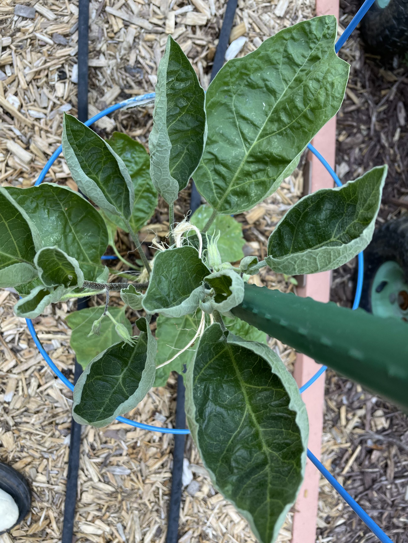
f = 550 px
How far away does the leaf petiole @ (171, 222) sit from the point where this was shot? about 21.1 inches
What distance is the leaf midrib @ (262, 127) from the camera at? about 19.5 inches
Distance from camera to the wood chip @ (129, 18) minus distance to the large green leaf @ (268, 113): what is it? about 7.7 inches
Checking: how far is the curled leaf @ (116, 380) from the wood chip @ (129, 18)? about 18.3 inches
